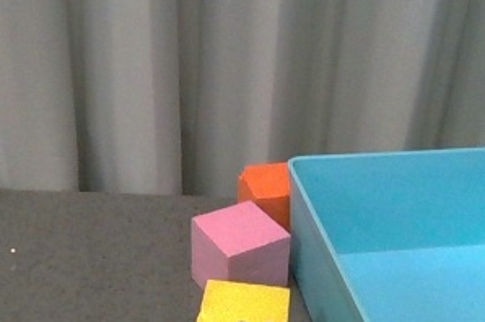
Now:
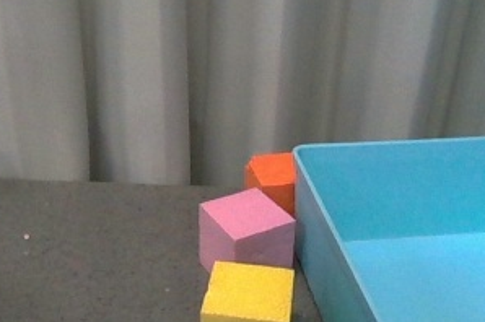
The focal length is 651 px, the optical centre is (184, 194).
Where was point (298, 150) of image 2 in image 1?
[293, 162]
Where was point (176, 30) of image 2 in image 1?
[167, 36]
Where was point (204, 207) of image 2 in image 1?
[196, 221]
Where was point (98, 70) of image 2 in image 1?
[86, 77]
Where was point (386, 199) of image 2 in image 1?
[383, 210]
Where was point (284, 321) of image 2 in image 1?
out of view
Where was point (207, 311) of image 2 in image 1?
out of view
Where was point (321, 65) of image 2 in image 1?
[315, 72]
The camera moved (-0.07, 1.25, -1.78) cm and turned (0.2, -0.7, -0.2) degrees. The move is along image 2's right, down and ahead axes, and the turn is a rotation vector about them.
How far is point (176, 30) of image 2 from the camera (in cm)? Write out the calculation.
Match in image 1: (167, 36)
Lens distortion: small
With the camera's turn undone = (167, 36) rotated by (-0.2, 0.7, 0.2) degrees = (176, 38)
Parallax in y = 38 - 30 = 8 px, too small to triangulate
Estimated depth ~ 62.4 cm
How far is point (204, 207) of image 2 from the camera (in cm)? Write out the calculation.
Match in image 1: (196, 221)
Lens distortion: small
With the camera's turn undone = (196, 221) rotated by (-0.2, 0.7, 0.2) degrees = (204, 223)
Parallax in y = 223 - 207 = 16 px
Pixels from centre = 223 - 194 = 29 px
Depth = (focal length * move down - pixels from centre * move ahead) / parallax = (651 * 1.25 - 29 * (-1.78)) / 16 = (813.75 - (-51.62)) / 16 = 865.37 / 16 = 54.1 cm
